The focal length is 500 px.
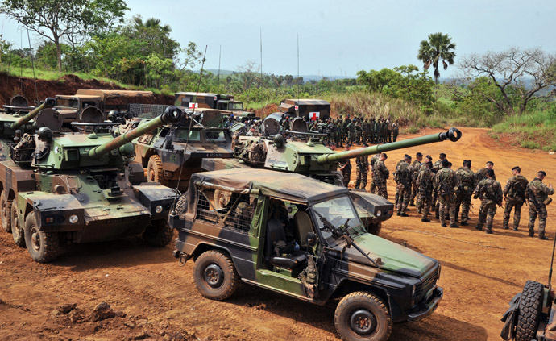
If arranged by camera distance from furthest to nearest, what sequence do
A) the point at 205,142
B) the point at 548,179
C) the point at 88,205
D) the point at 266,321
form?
the point at 548,179 > the point at 205,142 > the point at 88,205 > the point at 266,321

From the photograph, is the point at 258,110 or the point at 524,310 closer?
the point at 524,310

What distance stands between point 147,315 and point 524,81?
33552 millimetres

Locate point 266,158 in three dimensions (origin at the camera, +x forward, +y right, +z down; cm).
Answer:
(1155, -27, -28)

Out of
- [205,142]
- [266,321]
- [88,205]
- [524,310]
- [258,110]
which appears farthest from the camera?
[258,110]

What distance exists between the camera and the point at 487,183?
12.4 meters

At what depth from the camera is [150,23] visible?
145 feet

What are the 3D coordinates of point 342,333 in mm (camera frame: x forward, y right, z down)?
(6090, 777, 1974)

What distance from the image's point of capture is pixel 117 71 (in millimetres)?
36500

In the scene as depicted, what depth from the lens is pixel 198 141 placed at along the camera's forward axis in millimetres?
14625

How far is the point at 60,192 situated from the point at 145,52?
33006mm

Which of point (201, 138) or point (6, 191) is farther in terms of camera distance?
point (201, 138)

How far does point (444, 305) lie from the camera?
7582 mm

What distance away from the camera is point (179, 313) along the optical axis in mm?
6828

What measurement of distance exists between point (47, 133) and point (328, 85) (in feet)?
138

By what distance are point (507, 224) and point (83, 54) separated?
31608 millimetres

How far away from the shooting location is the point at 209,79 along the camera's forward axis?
1930 inches

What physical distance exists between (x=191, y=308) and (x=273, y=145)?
535 centimetres

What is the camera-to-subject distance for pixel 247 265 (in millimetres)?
6805

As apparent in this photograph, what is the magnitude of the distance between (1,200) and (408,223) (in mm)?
9620

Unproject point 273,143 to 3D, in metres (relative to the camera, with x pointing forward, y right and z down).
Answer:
(11.58, -0.10, -0.61)

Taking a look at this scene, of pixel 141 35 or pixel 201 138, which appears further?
pixel 141 35

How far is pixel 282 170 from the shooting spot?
1116 cm
